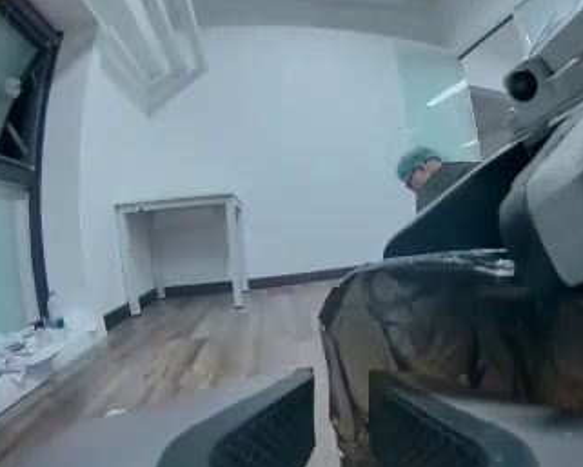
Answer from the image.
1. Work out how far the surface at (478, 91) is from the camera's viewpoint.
2.77 m
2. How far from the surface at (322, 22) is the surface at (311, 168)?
1.75 m
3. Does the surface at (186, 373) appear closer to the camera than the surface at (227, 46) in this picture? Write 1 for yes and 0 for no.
1
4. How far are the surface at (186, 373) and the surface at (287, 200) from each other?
1.83 m
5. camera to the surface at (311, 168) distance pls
2.56 m
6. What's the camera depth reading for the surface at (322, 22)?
2.62 m
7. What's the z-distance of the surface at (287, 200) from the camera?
2.54 m
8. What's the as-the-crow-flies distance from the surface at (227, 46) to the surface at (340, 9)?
1.39 m
